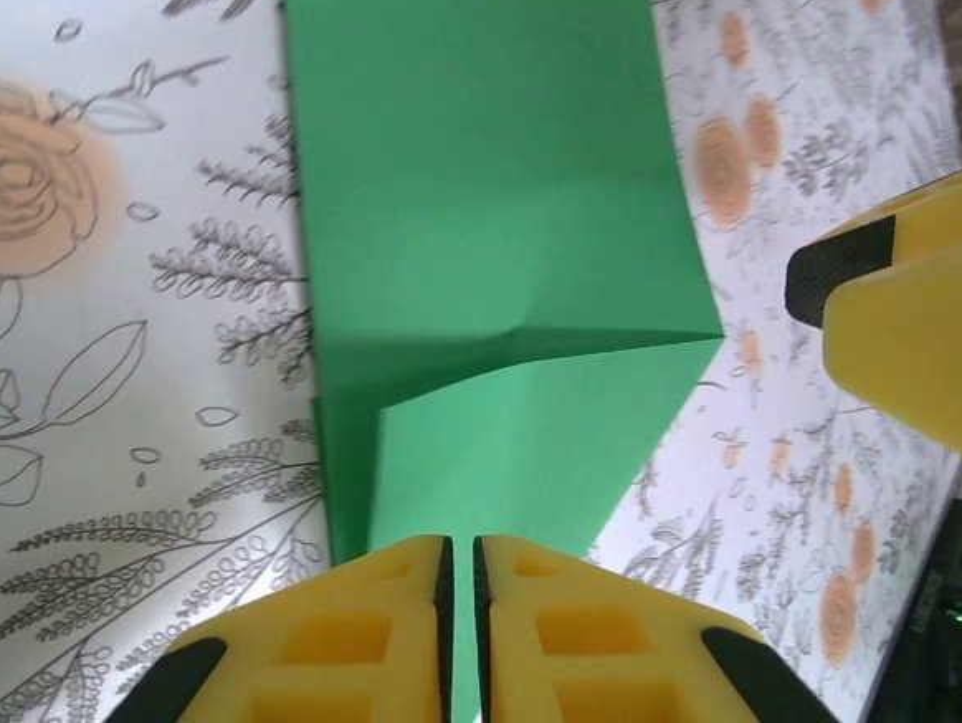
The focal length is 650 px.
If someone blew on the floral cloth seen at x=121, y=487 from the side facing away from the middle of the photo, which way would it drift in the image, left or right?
right
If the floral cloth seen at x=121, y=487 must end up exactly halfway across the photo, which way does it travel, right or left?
right
